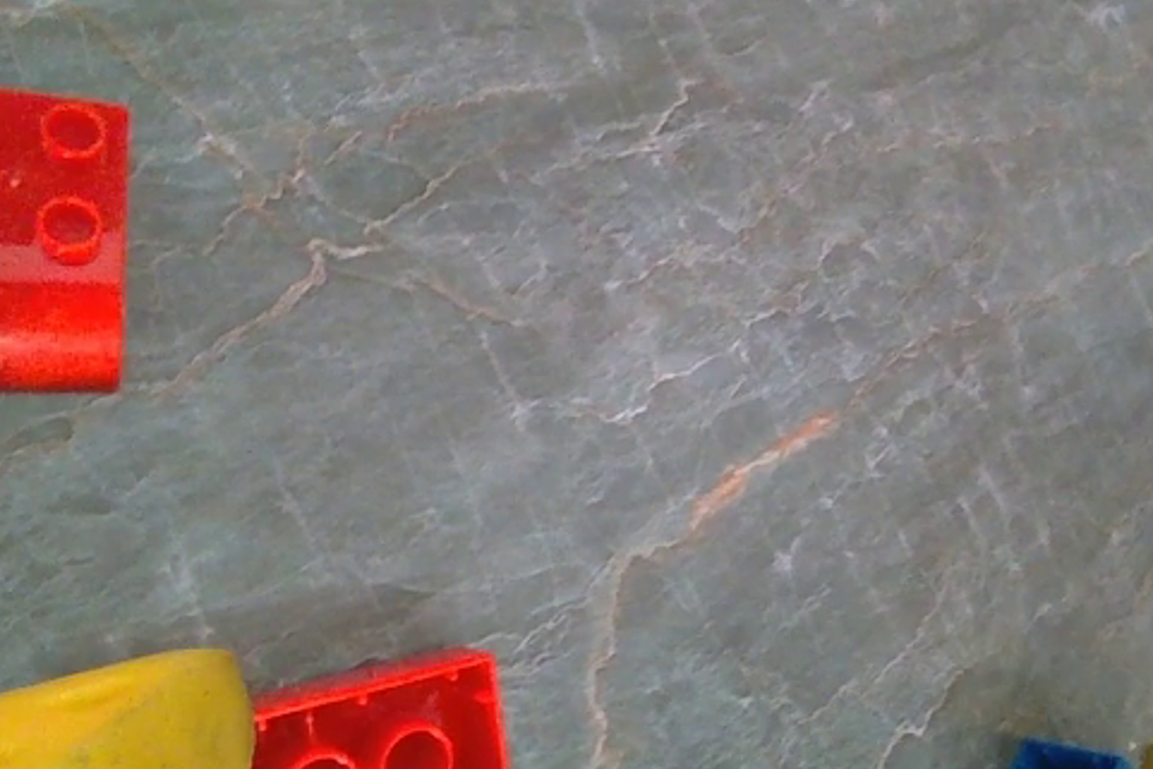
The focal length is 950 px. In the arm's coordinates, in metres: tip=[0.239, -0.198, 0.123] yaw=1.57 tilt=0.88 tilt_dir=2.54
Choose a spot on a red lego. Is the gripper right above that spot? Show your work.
Red lego: pixel (27, 164)
Spot straight below the gripper: (387, 638)
Gap right in the picture ≈ -0.068 m
Gap up in the picture ≈ 0.076 m
Picture right, in the arm's axes = (cos(yaw), sin(yaw)) = (cos(1.57), sin(1.57)) = (0.001, 1.000)
Picture up, in the arm's axes = (-sin(yaw), cos(yaw)) = (-1.000, 0.001)
Move = gap right * picture right + gap up * picture up = -0.068 * (0.001, 1.000) + 0.076 * (-1.000, 0.001) = (-0.076, -0.068) m
Target = tip + move = (0.239, -0.198) + (-0.076, -0.068) = (0.163, -0.266) m
Distance to move = sqrt((-0.076)^2 + (-0.068)^2) = 0.102 m
Lined up (within 0.02 m)? 0.102 >= 0.02, so no
